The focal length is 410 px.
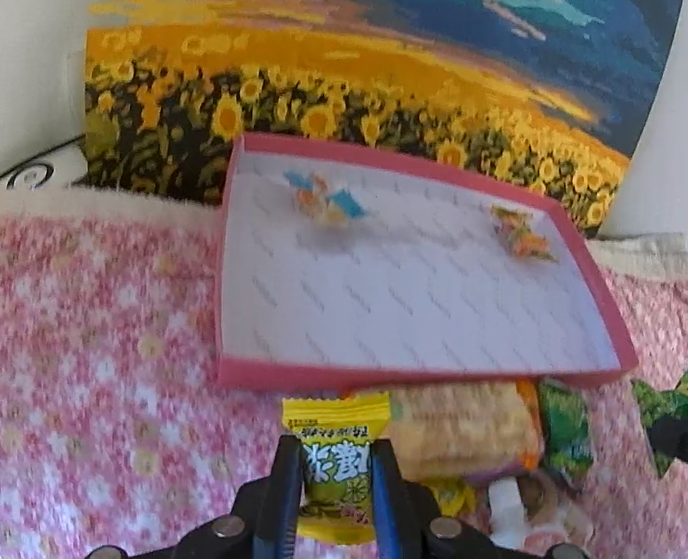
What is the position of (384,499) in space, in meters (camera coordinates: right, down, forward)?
(0.010, 0.053, 0.087)

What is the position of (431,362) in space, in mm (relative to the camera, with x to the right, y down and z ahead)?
(49, 45, 218)

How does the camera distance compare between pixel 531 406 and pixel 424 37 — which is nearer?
pixel 531 406

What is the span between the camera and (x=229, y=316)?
199 millimetres

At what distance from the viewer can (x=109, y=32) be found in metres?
0.19

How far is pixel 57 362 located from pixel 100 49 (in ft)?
0.65

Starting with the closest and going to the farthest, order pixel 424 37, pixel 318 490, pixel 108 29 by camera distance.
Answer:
pixel 318 490
pixel 108 29
pixel 424 37

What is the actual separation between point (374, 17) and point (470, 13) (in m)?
0.07

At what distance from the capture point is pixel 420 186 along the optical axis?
1.018 ft

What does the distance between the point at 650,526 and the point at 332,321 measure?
0.27 meters

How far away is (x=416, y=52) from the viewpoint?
25.3 cm

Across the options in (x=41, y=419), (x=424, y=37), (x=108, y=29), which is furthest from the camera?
(x=424, y=37)

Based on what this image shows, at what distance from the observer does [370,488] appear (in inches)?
4.03

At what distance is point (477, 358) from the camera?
9.06 inches

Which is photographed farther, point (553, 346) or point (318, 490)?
point (553, 346)

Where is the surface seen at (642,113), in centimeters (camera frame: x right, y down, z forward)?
(30.3, -18.5, 30.8)

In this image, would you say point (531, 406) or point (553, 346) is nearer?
point (531, 406)

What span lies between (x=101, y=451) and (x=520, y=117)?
364 mm

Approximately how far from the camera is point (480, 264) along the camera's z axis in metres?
0.28

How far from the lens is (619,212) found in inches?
16.41

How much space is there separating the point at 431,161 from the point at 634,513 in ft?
0.99

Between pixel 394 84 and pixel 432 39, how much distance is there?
0.150 ft

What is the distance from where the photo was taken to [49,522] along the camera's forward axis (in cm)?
11.3
